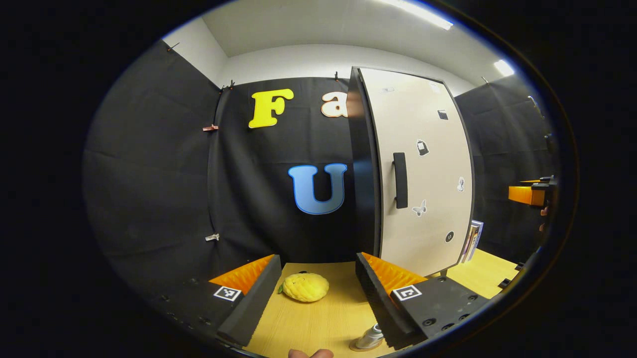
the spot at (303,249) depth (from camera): 817 millimetres
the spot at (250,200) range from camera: 800 millimetres
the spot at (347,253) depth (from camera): 827 millimetres
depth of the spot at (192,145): 593 millimetres
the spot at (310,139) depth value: 840 millimetres
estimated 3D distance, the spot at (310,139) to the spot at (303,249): 696 millimetres
